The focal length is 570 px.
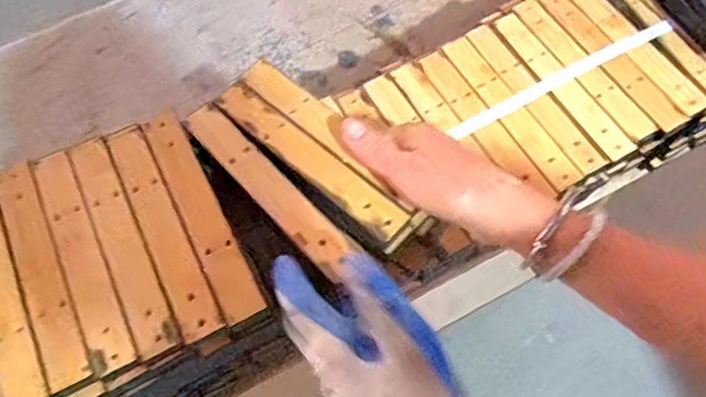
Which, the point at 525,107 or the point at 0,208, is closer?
the point at 0,208

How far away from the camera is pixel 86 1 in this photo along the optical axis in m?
2.10

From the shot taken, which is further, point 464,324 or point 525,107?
point 464,324

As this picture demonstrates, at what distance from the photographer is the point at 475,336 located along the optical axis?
1398 mm

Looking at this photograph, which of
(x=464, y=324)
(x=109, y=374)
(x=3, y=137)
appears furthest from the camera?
(x=464, y=324)

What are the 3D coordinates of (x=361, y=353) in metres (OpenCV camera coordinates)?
(0.005, 0.088, 0.324)

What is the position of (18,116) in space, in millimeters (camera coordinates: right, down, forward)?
(-445, -109, 761)

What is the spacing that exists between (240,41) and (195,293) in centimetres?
48.3

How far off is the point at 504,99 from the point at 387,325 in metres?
0.29

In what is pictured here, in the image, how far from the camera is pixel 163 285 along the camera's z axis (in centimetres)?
39.1

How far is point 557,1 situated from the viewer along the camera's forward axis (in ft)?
1.90

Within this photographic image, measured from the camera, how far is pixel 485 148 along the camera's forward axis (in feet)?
1.65

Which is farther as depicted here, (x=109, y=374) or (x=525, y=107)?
(x=525, y=107)

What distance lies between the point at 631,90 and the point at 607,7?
10.0 cm

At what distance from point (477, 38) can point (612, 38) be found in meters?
0.13

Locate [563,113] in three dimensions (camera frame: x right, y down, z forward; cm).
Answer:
(19.1, -7.7, 51.9)

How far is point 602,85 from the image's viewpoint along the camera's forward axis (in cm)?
53.0

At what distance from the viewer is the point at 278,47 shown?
0.78 meters

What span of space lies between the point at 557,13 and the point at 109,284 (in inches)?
18.84

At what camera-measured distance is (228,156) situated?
0.43m

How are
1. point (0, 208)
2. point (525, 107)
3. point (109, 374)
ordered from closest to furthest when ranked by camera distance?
point (109, 374) < point (0, 208) < point (525, 107)

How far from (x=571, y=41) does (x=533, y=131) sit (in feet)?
0.37

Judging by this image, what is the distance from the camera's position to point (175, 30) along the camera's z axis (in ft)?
2.63
